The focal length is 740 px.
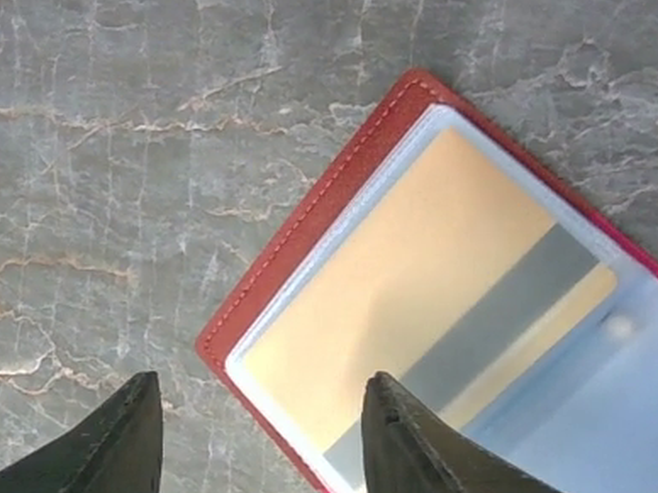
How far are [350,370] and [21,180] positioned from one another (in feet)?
0.47

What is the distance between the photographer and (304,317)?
19.8cm

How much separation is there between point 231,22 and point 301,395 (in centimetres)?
11.2

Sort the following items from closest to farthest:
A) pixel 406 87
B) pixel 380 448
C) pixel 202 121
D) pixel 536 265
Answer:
1. pixel 380 448
2. pixel 536 265
3. pixel 406 87
4. pixel 202 121

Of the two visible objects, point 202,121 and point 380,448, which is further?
point 202,121

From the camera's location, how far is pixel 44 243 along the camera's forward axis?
25.2 centimetres

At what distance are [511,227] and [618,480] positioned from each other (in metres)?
0.06

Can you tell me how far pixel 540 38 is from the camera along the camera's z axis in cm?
18.6

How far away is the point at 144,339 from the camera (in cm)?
23.3

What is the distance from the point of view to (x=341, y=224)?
19.9 cm

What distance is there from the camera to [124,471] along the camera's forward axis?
0.336 feet

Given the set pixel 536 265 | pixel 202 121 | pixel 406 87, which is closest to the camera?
pixel 536 265

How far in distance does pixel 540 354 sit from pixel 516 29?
80mm

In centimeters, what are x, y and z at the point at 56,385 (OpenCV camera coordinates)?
(-9.6, 4.9, 24.8)

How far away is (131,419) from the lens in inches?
4.32

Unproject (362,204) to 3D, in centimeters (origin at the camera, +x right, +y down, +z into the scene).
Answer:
(0.8, -1.1, 19.6)

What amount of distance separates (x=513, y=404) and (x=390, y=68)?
9.3 cm

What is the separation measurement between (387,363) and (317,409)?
0.02 m

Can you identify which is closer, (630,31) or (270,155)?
(630,31)

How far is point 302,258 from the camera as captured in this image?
0.20m

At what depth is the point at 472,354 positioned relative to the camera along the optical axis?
0.18 meters

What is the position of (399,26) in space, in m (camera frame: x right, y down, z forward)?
(0.018, -0.058, 0.200)

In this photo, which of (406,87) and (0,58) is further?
(0,58)
